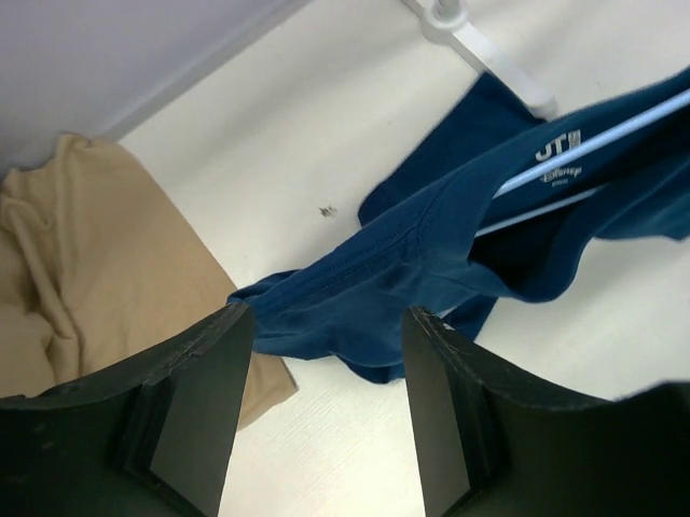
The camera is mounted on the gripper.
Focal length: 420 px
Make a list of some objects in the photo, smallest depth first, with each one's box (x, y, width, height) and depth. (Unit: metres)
1. beige cloth: [0, 136, 295, 291]; 0.514 m
2. white rack: [402, 0, 154, 118]; 0.532 m

